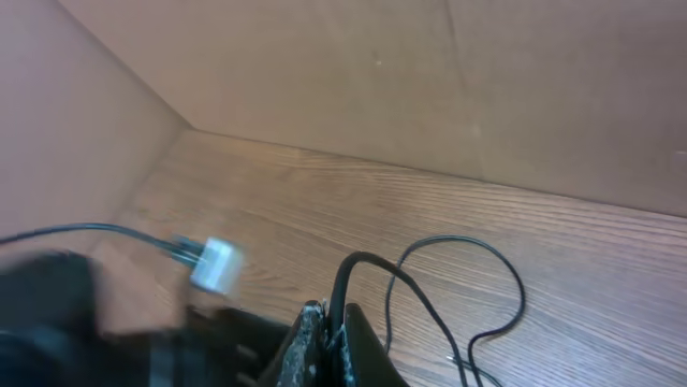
Q: Give me the depth of point (295, 349).
A: I'd say 2.6 inches.
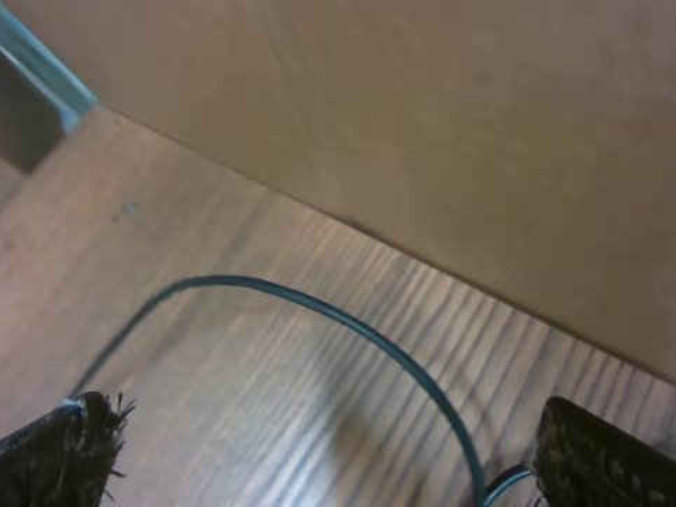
Q: Give me the depth of point (561, 279).
A: I'd say 6.1 inches.
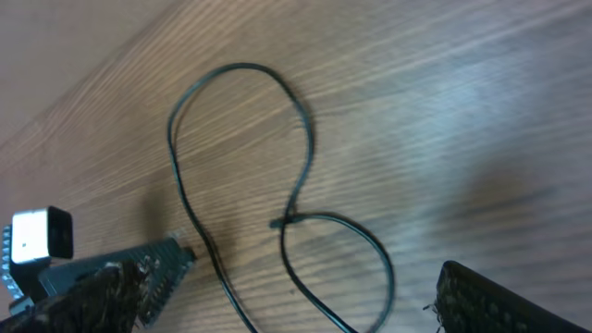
Q: Give me the depth of point (465, 227).
A: I'd say 7.4 inches.
